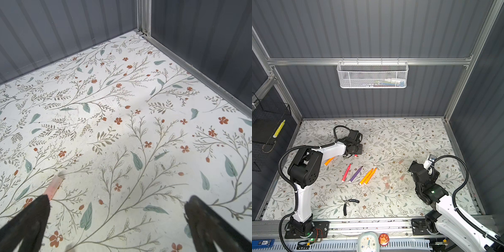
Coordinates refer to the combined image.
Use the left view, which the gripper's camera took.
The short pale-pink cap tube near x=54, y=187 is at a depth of 228 mm.
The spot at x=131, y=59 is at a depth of 412 mm.
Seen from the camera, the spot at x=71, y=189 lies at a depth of 233 mm.
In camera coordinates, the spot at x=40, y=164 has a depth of 264 mm.
